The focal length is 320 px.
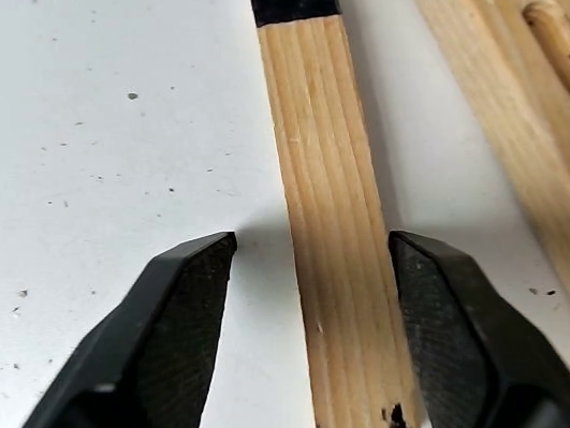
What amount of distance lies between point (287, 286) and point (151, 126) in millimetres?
74

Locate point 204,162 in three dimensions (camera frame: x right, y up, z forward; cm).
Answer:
(-2.8, 1.8, 11.5)

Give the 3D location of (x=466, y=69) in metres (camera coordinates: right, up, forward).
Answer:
(0.062, 0.050, 0.110)

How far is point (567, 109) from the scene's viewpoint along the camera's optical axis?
0.091m

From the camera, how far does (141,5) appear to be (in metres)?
0.128

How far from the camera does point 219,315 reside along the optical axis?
0.082m

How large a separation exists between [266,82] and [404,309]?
0.083 meters

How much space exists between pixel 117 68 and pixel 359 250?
108mm

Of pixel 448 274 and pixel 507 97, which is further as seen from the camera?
pixel 507 97

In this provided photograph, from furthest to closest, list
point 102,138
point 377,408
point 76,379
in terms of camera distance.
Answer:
1. point 102,138
2. point 377,408
3. point 76,379

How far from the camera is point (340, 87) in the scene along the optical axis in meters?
0.106

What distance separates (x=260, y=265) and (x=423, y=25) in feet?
0.361

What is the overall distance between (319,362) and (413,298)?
0.106 feet

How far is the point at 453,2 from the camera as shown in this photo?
0.350ft

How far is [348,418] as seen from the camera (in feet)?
0.279

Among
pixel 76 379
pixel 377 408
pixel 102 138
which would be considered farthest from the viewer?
pixel 102 138

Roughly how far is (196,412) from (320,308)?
0.039 meters

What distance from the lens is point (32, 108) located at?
0.121 m

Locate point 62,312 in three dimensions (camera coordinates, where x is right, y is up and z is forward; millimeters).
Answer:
(-70, -31, 107)

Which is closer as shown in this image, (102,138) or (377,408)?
(377,408)

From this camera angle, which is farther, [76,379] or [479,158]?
[479,158]

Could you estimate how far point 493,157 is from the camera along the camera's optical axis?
112 mm

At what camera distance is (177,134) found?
0.117 metres
